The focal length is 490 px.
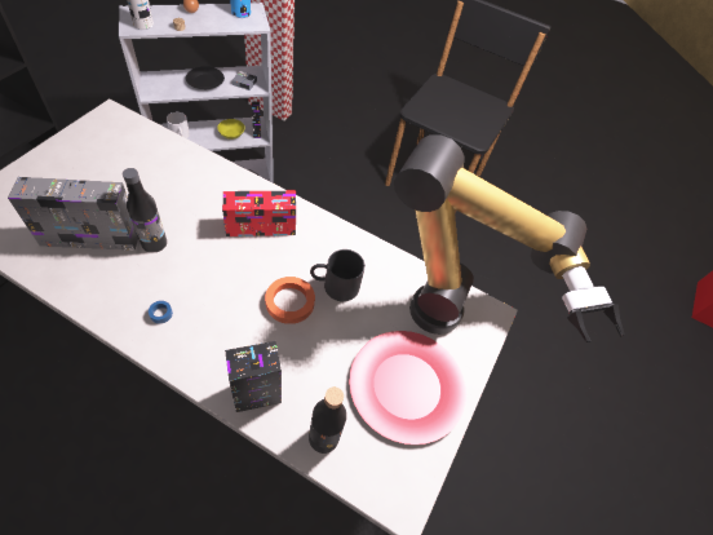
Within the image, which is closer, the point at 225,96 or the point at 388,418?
the point at 388,418

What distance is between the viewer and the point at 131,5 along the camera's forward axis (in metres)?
1.665

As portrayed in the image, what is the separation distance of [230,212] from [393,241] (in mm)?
1367

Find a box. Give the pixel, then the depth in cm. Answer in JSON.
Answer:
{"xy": [75, 212], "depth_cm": 101.9}

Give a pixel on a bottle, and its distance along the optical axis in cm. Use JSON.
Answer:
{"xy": [144, 213], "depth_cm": 102.8}

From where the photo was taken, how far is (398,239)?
7.916ft

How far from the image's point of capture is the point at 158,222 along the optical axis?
108.0cm

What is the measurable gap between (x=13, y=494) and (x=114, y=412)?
14.95 inches

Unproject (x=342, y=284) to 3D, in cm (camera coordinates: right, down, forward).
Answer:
(-3.0, 3.8, 107.0)

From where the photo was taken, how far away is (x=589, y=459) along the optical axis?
1.907 meters

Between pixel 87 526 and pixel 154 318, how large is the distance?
101.5 cm

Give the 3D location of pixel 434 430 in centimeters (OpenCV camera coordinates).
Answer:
(15.5, 32.4, 97.0)

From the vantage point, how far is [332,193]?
8.321 ft

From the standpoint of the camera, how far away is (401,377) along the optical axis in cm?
103.4

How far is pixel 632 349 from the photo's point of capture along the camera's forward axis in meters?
2.220

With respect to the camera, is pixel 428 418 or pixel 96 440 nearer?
pixel 428 418

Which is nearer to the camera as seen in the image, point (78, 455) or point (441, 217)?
point (441, 217)

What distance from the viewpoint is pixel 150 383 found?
6.065 ft

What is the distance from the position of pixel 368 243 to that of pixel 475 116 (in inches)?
53.01
